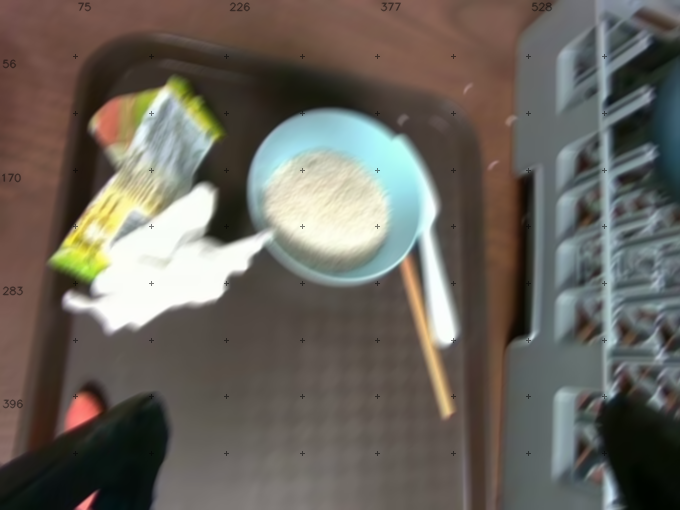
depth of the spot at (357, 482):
32 centimetres
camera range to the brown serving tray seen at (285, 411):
32 centimetres
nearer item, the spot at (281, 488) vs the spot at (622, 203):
The spot at (281, 488)
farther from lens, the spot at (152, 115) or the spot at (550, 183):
The spot at (550, 183)
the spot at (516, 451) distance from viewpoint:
34 centimetres
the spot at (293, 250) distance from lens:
33 centimetres
